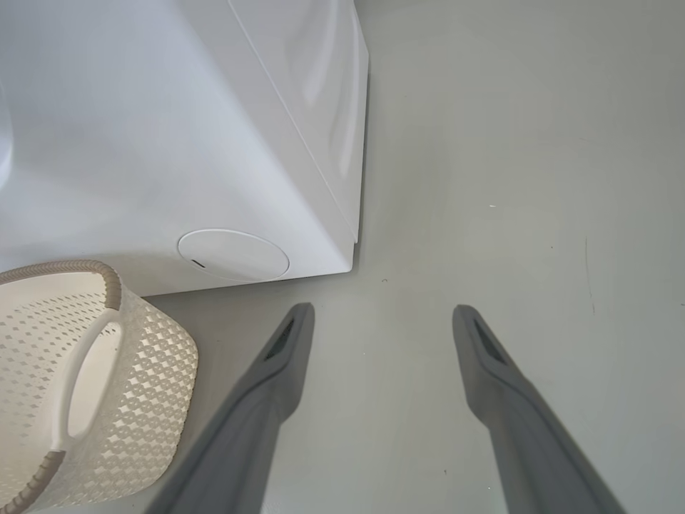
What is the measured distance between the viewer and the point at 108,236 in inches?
13.16

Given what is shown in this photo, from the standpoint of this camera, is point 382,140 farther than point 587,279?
Yes

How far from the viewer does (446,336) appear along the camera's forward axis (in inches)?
12.41

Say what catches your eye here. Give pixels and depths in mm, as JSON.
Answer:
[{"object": "washing machine", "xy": [166, 143], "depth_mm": 229}, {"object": "basket", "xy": [151, 370], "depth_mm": 334}, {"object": "round cover", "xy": [232, 254], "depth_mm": 346}]

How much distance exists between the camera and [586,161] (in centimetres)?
35.0

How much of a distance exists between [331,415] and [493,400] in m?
0.273

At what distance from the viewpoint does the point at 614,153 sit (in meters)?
0.342

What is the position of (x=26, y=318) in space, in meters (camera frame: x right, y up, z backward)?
(-0.378, -0.074, -0.440)

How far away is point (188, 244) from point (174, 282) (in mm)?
101

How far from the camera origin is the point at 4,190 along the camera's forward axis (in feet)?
0.928

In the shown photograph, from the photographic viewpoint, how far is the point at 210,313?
43.4 centimetres

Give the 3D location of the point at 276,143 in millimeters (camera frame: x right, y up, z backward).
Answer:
(-43, 75, -237)

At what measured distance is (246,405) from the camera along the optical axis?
0.069 metres

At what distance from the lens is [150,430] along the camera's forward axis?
1.071 feet

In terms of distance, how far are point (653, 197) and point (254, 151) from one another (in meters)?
0.362

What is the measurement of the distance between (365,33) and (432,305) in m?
0.536

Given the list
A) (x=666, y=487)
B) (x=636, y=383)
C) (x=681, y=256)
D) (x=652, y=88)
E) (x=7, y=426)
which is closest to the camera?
(x=666, y=487)

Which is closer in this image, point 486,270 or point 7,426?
point 486,270
